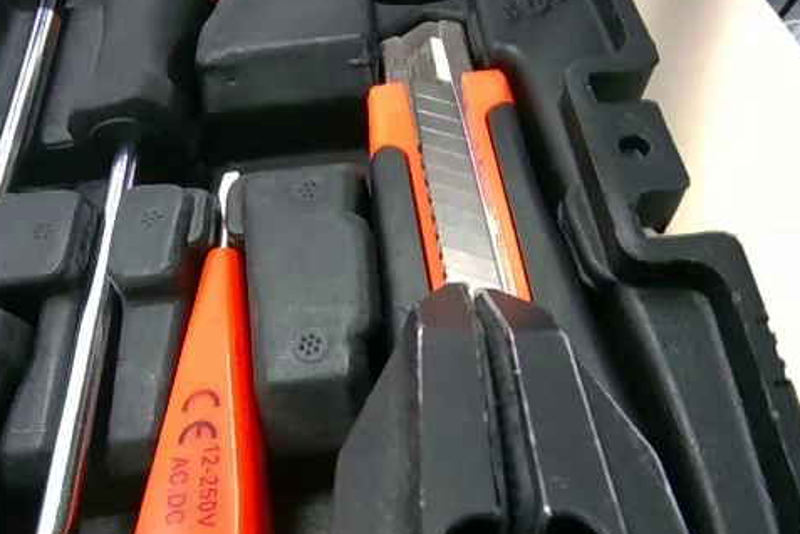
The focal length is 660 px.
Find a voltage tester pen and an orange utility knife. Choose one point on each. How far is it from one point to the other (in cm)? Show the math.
Voltage tester pen: at (193, 481), depth ≈ 9.2 cm
Orange utility knife: at (445, 160), depth ≈ 11.8 cm
Difference in the image plane ≈ 6.3 cm
Depth difference = 11.8 − 9.2 = 2.6 cm
Distance = √(difference in the image plane² + depth difference²) = √(6.3² + 2.6²) = 6.8 cm
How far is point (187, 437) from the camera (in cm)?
9.6
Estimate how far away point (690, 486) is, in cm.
8.9
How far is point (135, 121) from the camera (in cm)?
12.9
